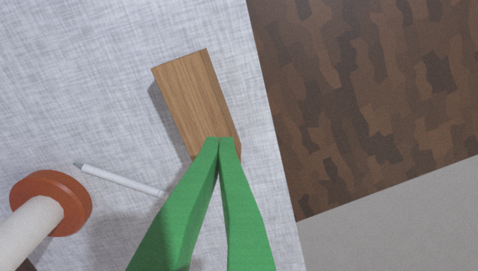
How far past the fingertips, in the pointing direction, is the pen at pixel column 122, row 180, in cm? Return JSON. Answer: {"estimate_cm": 9.6}
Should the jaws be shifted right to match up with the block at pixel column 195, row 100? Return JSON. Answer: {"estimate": false}
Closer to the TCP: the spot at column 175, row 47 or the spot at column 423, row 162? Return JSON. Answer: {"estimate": "spot at column 175, row 47"}
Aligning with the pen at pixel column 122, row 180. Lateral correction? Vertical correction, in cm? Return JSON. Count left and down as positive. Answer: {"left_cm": 12.5, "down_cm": 9.3}
